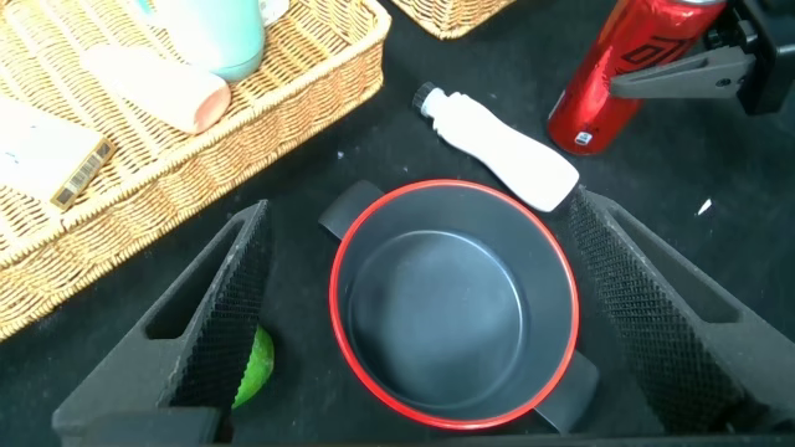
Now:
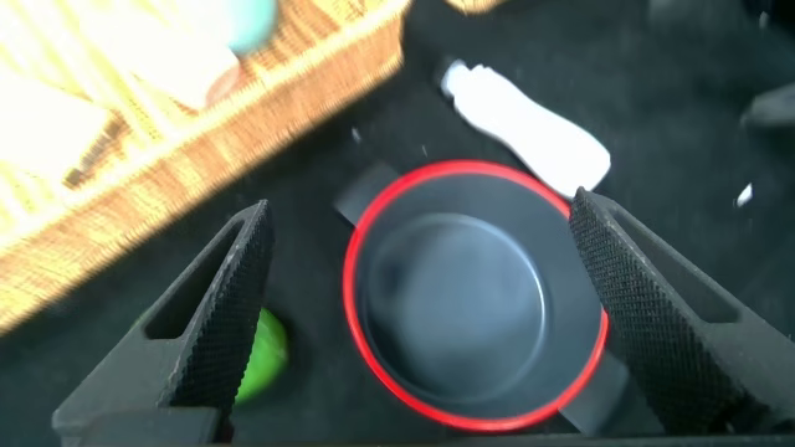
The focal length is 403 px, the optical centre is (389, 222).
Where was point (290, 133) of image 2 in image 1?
[278, 155]
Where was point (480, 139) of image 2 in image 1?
[458, 159]
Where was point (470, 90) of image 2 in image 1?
[448, 114]
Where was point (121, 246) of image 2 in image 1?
[113, 264]
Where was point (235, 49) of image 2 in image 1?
[225, 76]
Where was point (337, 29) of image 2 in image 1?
[324, 58]
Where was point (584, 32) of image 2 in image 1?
[553, 59]
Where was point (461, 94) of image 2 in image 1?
[439, 118]
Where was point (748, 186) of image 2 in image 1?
[708, 200]
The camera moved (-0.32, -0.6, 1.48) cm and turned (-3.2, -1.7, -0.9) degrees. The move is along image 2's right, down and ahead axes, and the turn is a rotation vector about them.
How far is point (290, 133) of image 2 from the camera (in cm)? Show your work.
In image 1: (278, 155)
Lens distortion: small
With the camera's turn undone = (278, 155) rotated by (3.2, 1.7, 0.9) degrees = (291, 131)
Shift in y = 131 − 133 = -2 px, too small to triangulate
Estimated depth ≈ 31.8 cm
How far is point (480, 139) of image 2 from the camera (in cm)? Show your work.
In image 1: (458, 159)
Lens distortion: small
With the camera's turn undone = (458, 159) rotated by (3.2, 1.7, 0.9) degrees = (472, 137)
Shift in x = 472 − 480 = -8 px, too small to triangulate
Estimated depth ≈ 33.2 cm
